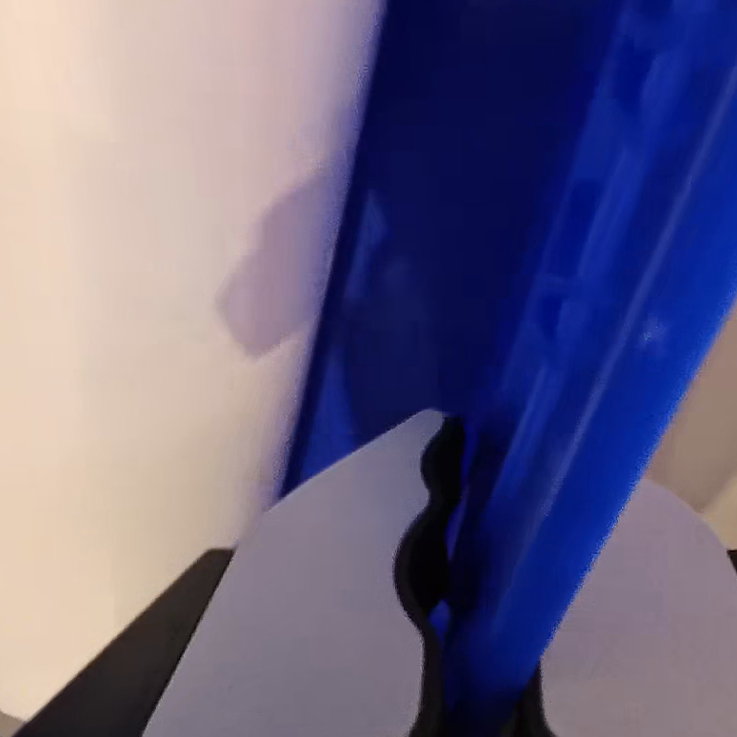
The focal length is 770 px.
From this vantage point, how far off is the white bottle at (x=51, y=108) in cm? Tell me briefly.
The camera is 10.1 cm from the white bottle at (x=51, y=108).
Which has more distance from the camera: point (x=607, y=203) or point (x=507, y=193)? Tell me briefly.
The farther one is point (x=507, y=193).
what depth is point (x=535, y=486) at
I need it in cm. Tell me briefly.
The depth is 8.0 cm.
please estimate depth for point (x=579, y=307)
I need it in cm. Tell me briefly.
8.0 cm from the camera.
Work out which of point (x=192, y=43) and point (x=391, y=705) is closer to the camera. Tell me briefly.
That's point (x=391, y=705).
